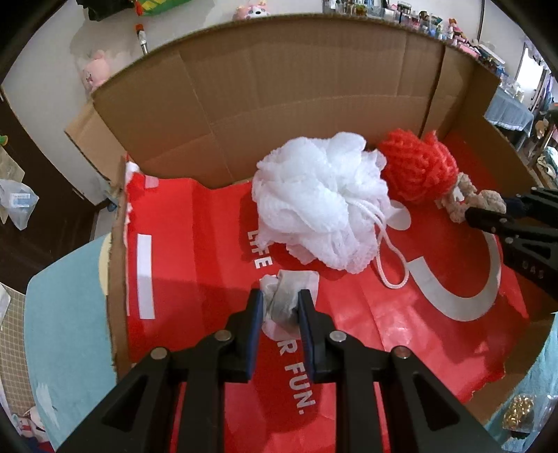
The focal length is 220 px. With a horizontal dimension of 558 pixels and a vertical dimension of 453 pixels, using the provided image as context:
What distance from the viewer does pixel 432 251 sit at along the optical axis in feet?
0.48

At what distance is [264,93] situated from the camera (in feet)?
0.40

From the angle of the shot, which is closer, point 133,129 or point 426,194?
point 133,129

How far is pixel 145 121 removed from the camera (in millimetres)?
108

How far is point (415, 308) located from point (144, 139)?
232 millimetres

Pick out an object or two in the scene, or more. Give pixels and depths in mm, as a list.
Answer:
- cardboard box (279, 87): 119 mm
- small white wad (283, 300): 118 mm
- white loofah (321, 202): 113 mm
- red bag (195, 279): 134 mm

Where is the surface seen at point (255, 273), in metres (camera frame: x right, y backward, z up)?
(-0.018, -0.154, -0.023)

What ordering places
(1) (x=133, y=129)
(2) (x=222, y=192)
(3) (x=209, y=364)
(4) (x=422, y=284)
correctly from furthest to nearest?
(2) (x=222, y=192), (4) (x=422, y=284), (1) (x=133, y=129), (3) (x=209, y=364)

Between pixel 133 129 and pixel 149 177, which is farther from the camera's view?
pixel 149 177

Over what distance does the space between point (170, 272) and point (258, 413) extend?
11.2 cm

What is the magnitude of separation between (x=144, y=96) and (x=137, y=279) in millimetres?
118

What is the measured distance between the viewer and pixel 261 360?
0.413 ft

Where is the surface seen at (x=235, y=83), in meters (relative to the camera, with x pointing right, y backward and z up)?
(-0.029, -0.108, 0.102)

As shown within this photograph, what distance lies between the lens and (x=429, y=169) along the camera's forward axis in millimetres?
125

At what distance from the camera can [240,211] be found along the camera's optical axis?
17.9cm

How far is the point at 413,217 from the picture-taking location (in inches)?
6.38

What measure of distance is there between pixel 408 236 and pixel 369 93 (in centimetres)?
12.3

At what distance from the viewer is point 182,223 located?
14.8 cm
